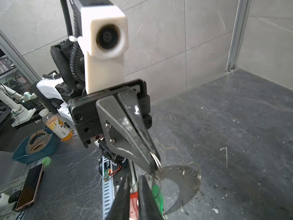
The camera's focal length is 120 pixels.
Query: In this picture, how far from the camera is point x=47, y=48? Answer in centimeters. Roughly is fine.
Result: 48
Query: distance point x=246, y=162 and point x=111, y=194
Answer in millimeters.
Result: 452
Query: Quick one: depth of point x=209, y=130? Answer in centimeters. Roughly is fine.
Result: 52
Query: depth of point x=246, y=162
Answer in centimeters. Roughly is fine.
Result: 42
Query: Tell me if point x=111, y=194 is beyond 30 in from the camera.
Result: no
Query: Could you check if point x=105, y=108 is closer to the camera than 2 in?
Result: no
